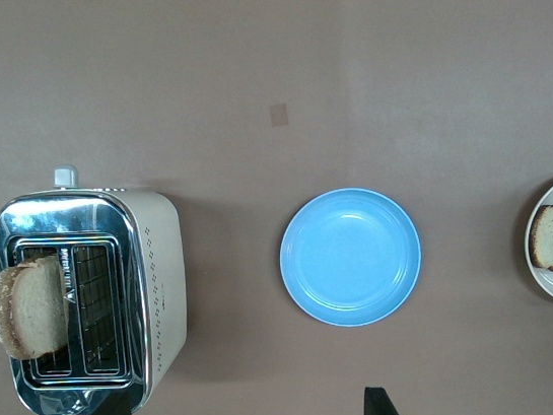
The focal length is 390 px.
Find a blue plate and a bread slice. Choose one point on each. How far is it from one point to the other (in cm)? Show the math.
Blue plate: at (349, 246), depth ≈ 56.9 cm
Bread slice: at (31, 319), depth ≈ 38.5 cm
Gap across the image ≈ 35.5 cm
Depth gap = 56.9 - 38.5 = 18.4 cm
Total distance = √(gap across the image² + depth gap²) = √(35.5² + 18.4²) = 40.0 cm
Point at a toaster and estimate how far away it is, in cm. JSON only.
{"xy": [115, 238], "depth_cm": 39.6}
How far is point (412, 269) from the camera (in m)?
0.56
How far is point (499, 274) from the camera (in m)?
0.58
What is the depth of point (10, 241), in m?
0.40
